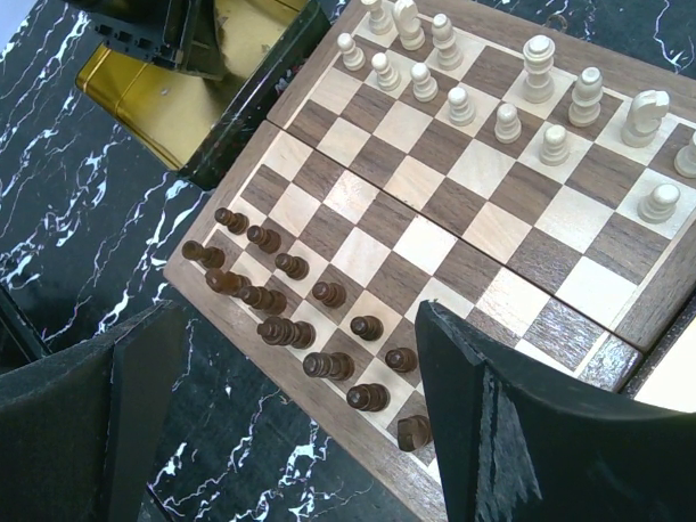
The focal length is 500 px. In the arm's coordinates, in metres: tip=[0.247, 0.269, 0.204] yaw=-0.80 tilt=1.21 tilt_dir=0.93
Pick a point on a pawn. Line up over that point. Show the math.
Pawn: at (657, 205)
Going straight down, the gripper lands at: (407, 354)
Offset right in the picture ≈ 0.131 m
Offset up in the picture ≈ 0.066 m
Picture right, in the arm's axes = (cos(yaw), sin(yaw)) = (cos(-0.80), sin(-0.80)) = (0.697, -0.717)
Picture up, in the arm's axes = (-sin(yaw), cos(yaw)) = (0.717, 0.697)
Move = offset right × picture right + offset up × picture up = 0.131 × (0.697, -0.717) + 0.066 × (0.717, 0.697) = (0.139, -0.048) m
Goal = tip + move = (0.247, 0.269) + (0.139, -0.048) = (0.386, 0.221) m
Distance to move = √(0.139² + (-0.048)²) = 0.147 m
Lined up before the move (within 0.02 m)? 0.147 ≥ 0.02, so no
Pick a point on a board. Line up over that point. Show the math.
Board: at (419, 211)
Going straight down, the gripper lands at: (407, 354)
Offset right in the picture ≈ 0.009 m
Offset up in the picture ≈ 0.091 m
Picture right, in the arm's axes = (cos(yaw), sin(yaw)) = (cos(-0.80), sin(-0.80)) = (0.697, -0.717)
Picture up, in the arm's axes = (-sin(yaw), cos(yaw)) = (0.717, 0.697)
Move = offset right × picture right + offset up × picture up = 0.009 × (0.697, -0.717) + 0.091 × (0.717, 0.697) = (0.072, 0.057) m
Goal = tip + move = (0.247, 0.269) + (0.072, 0.057) = (0.319, 0.326) m
Distance to move = √(0.072² + 0.057²) = 0.092 m
Lined up before the move (within 0.02 m)? 0.092 ≥ 0.02, so no
